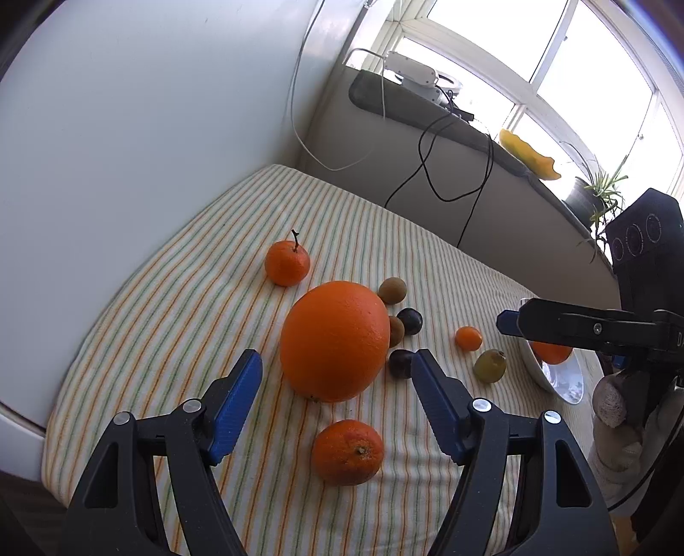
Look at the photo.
Is it the spot at pixel <159, 365> or the spot at pixel <396, 150> that's farther from the camera? Answer in a sentence.
The more distant is the spot at pixel <396, 150>.
Could you work out the distance between the spot at pixel <197, 243> and the spot at pixel <134, 402>? Answer in centimetres. Tell me briefly.
Straight line: 14.5 cm.
Estimate the true distance between the spot at pixel <365, 134> and the spot at pixel <159, 365>. Answer in centimetres. Tell me briefly.
51.6 cm or so.
Find the depth of the spot at pixel <365, 134>. Answer in centimetres. Tell me briefly.
46.5 cm from the camera.
How far does the spot at pixel <396, 150> sit from the spot at pixel <452, 72>? Answer in centimetres. Tell me briefly.
approx 90.0 cm
Work out whether the spot at pixel <403, 262> or the spot at pixel <134, 402> is the more distant one. Answer in a sentence.
I think the spot at pixel <403, 262>.
